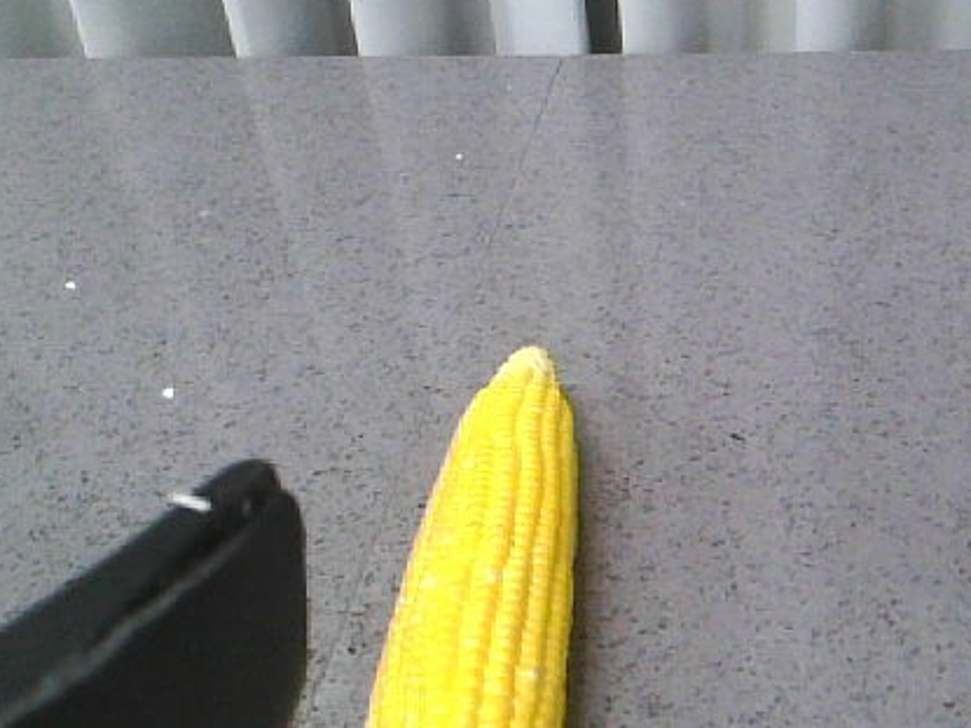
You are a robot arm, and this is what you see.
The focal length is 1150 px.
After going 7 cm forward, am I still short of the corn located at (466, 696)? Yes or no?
Yes

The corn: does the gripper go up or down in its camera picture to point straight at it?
down

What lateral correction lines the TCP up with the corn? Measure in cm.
left: 5.1

